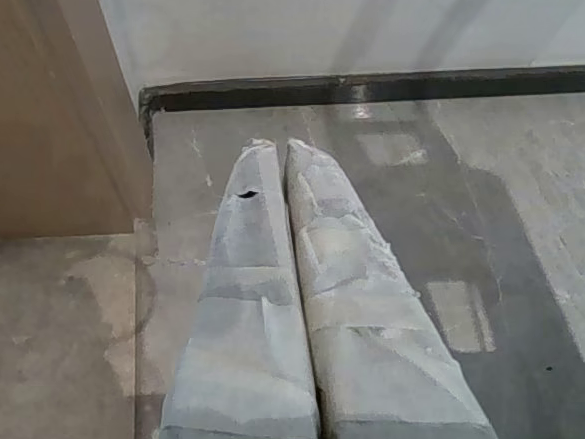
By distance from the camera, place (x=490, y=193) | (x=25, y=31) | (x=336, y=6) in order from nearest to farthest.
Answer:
(x=25, y=31) → (x=336, y=6) → (x=490, y=193)

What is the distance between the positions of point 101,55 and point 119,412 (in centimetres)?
36.3

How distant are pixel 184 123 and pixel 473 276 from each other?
0.365m

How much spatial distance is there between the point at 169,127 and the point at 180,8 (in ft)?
0.598

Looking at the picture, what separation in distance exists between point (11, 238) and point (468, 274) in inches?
19.56

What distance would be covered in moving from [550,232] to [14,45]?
23.42 inches

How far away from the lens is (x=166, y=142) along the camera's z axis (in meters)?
0.741

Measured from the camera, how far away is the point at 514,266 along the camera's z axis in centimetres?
72.3

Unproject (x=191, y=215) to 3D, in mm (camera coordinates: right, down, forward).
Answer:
(-114, -5, 713)

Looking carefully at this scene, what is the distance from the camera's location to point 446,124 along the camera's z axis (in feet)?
2.538

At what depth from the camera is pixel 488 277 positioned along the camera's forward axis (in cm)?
71.8

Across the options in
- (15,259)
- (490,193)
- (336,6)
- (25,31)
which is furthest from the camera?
(490,193)

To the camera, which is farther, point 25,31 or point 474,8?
point 474,8

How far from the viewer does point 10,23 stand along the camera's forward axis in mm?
338

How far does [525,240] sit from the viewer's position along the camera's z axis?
735 mm

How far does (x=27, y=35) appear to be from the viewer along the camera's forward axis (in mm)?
351

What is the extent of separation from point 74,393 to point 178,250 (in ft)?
0.595

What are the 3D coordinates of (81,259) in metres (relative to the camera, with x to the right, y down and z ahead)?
(-0.231, 0.044, 0.685)

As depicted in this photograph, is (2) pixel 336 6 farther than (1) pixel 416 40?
No

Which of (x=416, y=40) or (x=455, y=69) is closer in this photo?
(x=416, y=40)

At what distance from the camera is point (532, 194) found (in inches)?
29.67

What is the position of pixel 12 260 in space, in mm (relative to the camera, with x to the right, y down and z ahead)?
(-306, 45, 677)

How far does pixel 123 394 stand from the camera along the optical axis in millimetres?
644
